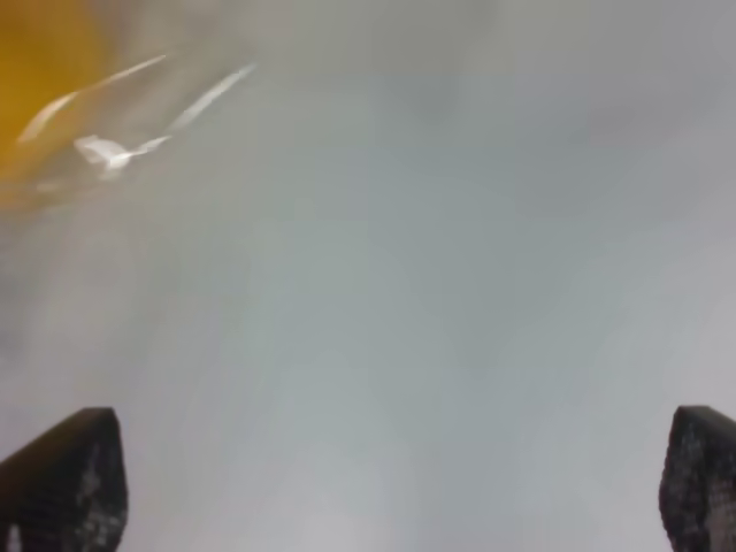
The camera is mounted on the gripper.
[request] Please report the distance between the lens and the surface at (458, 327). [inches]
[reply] 10.5 in.
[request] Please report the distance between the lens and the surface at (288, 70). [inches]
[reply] 9.8 in.
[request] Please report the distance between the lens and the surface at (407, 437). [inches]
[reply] 11.0 in.
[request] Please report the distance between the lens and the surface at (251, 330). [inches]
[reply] 10.8 in.
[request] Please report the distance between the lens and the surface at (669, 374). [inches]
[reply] 10.5 in.
